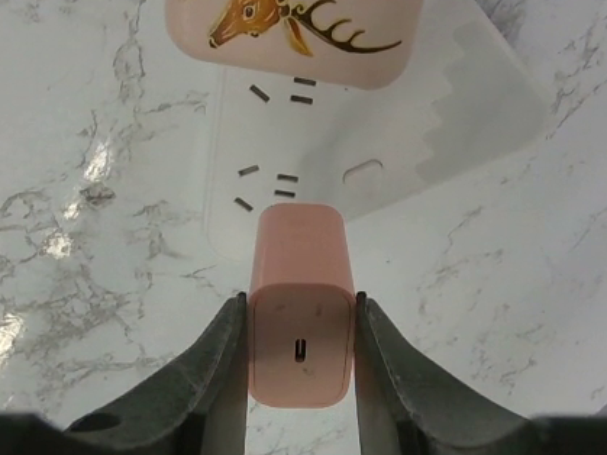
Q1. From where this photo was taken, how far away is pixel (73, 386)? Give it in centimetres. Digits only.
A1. 27.6

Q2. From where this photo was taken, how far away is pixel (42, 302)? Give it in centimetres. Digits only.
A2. 24.9

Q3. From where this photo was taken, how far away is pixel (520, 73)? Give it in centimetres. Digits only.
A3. 18.9

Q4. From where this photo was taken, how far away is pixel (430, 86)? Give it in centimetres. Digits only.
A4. 19.0

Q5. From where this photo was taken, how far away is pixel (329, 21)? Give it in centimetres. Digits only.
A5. 12.4

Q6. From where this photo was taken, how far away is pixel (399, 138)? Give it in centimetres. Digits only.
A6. 19.9

